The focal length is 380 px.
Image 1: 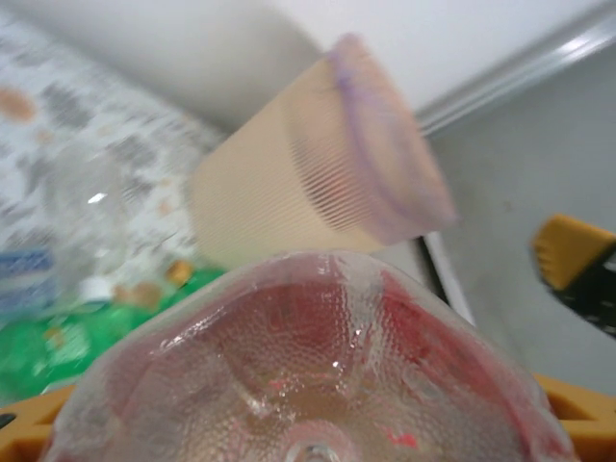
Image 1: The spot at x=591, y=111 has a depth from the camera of 72 centimetres.
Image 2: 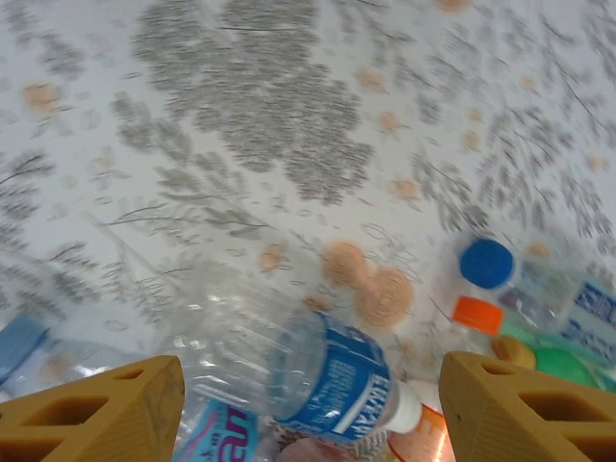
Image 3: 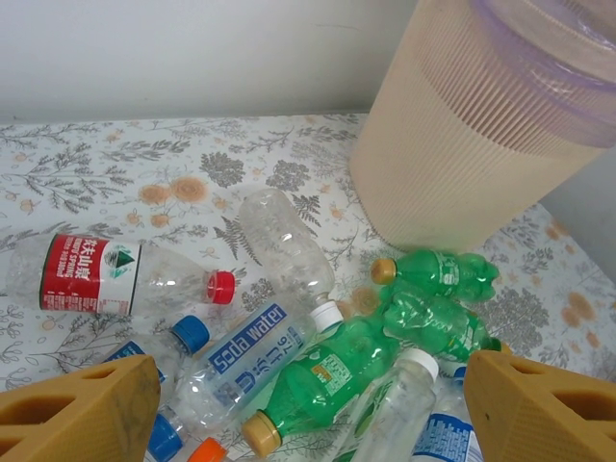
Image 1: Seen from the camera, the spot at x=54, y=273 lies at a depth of 31 centimetres.
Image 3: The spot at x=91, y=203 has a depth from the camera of 40 centimetres.
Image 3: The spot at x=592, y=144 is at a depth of 36 centimetres.
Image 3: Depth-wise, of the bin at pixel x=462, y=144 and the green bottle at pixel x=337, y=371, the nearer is the green bottle.
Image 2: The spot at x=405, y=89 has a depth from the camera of 25 centimetres.
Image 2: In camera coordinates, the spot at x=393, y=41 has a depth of 24 centimetres.
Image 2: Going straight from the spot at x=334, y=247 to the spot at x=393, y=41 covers 14 centimetres.
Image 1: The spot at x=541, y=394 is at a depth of 7 centimetres.
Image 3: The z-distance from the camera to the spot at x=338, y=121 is 65 centimetres.
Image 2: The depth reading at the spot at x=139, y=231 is 21 centimetres.
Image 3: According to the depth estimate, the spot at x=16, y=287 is 28 centimetres from the camera.
